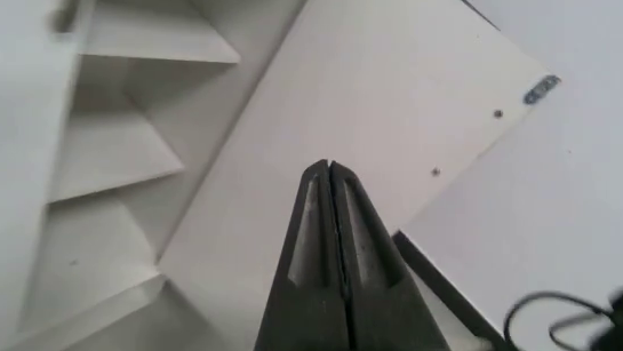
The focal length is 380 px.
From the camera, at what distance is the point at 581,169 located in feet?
3.85

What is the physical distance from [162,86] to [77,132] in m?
0.10

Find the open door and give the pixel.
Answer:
(392, 151)

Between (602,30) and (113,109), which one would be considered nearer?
(113,109)

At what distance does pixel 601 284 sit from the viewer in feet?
4.09

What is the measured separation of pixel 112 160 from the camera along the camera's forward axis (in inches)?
13.62

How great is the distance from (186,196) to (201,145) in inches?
2.65

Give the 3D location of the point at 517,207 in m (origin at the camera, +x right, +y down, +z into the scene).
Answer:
(0.660, 0.103, 1.218)

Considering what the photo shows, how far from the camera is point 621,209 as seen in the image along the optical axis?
115.0cm

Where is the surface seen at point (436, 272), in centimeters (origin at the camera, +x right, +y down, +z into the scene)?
(44.7, 35.1, 135.2)

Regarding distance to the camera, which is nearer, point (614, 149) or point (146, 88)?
point (146, 88)

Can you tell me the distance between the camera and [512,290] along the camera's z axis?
4.078 ft

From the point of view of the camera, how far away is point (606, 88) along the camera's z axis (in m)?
1.03

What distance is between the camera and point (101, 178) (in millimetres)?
325

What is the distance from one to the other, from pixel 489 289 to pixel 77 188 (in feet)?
4.26

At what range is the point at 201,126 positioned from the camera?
1.290 feet

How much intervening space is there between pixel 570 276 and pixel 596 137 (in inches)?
19.11

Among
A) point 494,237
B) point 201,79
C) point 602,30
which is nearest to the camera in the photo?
point 201,79
